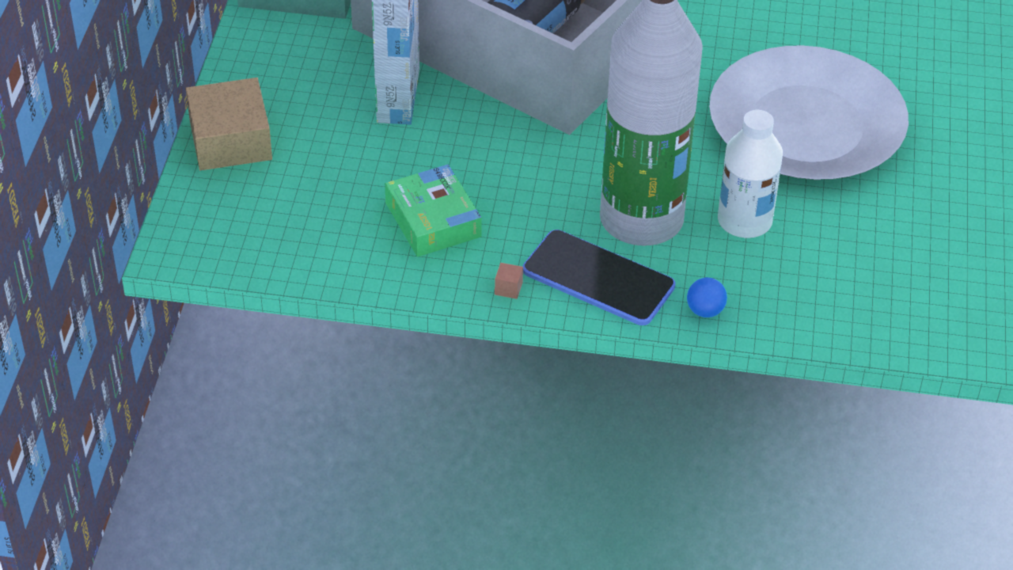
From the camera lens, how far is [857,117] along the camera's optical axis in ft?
7.551

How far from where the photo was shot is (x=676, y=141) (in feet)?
6.794

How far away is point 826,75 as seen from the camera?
2.339m

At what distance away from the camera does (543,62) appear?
2234mm

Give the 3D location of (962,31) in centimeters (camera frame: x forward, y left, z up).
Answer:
(241.0, -52.3, 29.1)

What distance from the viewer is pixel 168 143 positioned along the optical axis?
2.989 m

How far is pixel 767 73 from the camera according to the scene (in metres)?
2.338

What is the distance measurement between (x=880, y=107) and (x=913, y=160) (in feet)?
0.253

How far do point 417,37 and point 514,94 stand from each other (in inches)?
4.87

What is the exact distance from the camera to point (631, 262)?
2141 mm

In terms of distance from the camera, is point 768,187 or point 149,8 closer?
point 768,187

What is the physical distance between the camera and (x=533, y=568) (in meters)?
2.866

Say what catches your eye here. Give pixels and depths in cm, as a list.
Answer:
- bottle (750,177): 211.6 cm
- block (508,280): 210.0 cm

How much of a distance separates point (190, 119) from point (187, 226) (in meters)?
0.146

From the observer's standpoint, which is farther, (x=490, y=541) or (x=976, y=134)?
(x=490, y=541)

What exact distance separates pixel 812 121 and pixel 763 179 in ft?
0.674

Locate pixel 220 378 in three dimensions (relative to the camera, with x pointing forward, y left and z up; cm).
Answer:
(308.9, 42.0, -13.7)

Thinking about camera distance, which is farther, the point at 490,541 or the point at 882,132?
the point at 490,541
